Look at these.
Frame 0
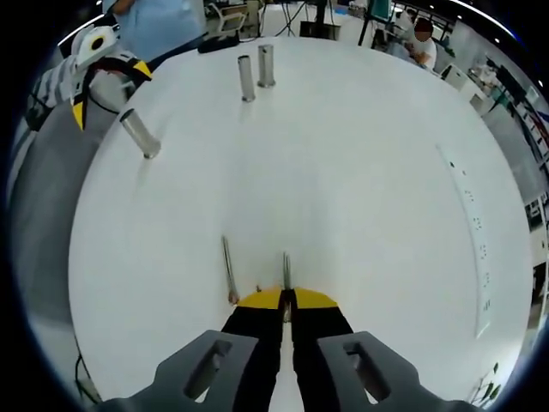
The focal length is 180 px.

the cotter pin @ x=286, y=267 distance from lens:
130 millimeters
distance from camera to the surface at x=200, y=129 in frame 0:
182 millimeters
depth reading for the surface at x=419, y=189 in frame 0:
159 millimeters
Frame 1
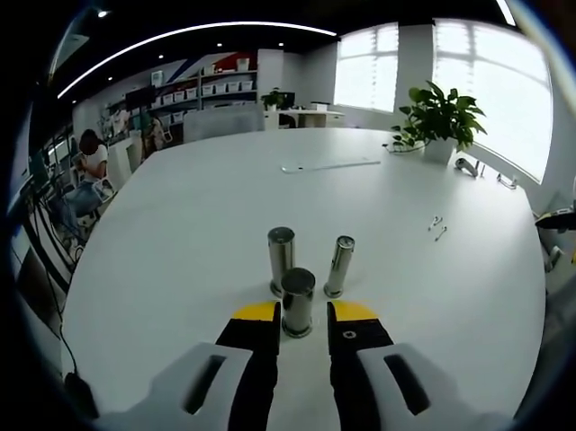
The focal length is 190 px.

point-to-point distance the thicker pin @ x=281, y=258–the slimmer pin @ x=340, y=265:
44 millimeters
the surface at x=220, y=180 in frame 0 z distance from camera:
156 millimeters
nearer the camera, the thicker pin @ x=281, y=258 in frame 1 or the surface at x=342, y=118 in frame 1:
the thicker pin @ x=281, y=258 in frame 1
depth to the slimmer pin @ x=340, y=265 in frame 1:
139 millimeters
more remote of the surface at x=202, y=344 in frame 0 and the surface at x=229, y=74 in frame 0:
the surface at x=229, y=74 in frame 0
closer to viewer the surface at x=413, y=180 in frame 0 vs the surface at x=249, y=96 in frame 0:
the surface at x=413, y=180 in frame 0
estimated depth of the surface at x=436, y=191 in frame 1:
373 millimeters
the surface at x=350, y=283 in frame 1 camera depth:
174 millimeters
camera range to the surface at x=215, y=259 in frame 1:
193 millimeters
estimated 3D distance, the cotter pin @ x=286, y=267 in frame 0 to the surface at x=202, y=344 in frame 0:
88 millimeters
